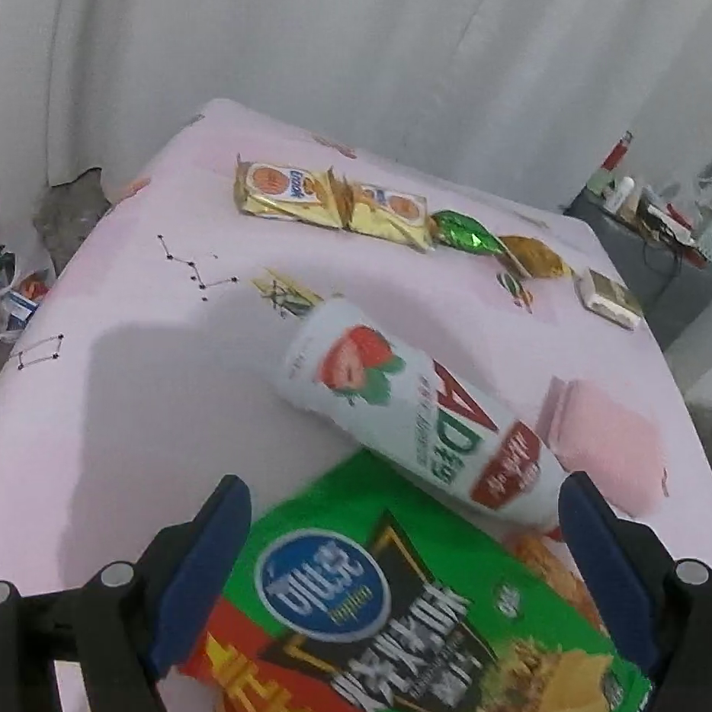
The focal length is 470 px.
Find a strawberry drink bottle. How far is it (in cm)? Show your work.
Pixel: (412, 409)
Edge pixels: (400, 466), (456, 375)
Span in pixels = sqrt((456 - 400)^2 + (466 - 375)^2) = 107 px
Actual span ≈ 5.7 cm
Depth = focal length * actual span / span in pixels = 470 * 5.7 / 107 = 25.0 cm
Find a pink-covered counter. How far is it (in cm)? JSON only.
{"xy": [116, 364], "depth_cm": 23.8}
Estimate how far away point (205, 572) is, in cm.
8.2
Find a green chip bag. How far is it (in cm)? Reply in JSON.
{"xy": [404, 652], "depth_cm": 16.1}
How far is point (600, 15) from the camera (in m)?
0.75
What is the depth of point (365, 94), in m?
0.91
